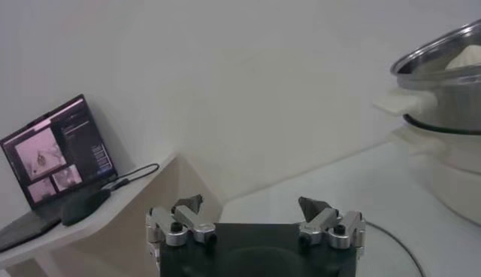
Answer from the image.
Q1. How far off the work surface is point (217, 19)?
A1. 17.7 inches.

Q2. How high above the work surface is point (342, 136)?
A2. 2.1 inches.

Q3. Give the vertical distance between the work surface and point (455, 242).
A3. 0.0 inches.

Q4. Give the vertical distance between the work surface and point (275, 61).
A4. 11.7 inches.

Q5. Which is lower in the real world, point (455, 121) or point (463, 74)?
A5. Point (455, 121).

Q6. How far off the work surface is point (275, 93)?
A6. 8.9 inches.

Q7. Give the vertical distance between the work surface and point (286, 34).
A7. 13.4 inches.

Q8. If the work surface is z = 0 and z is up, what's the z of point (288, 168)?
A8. 1.1 inches.

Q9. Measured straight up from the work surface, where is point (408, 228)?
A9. 0.0 inches.

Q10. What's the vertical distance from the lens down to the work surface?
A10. 12.4 inches.

